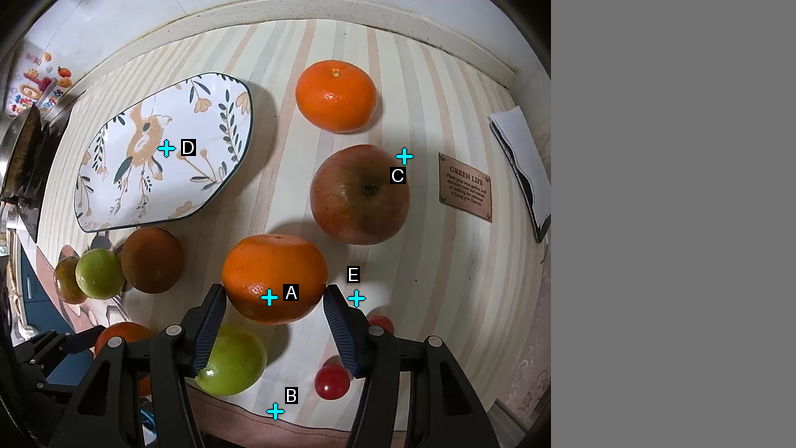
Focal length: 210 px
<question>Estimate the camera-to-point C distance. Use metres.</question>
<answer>0.146</answer>
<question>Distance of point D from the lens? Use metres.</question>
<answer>0.187</answer>
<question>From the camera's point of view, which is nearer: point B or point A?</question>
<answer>point A</answer>
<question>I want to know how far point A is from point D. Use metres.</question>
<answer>0.184</answer>
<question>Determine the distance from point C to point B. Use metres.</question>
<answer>0.253</answer>
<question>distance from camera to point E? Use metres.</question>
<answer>0.146</answer>
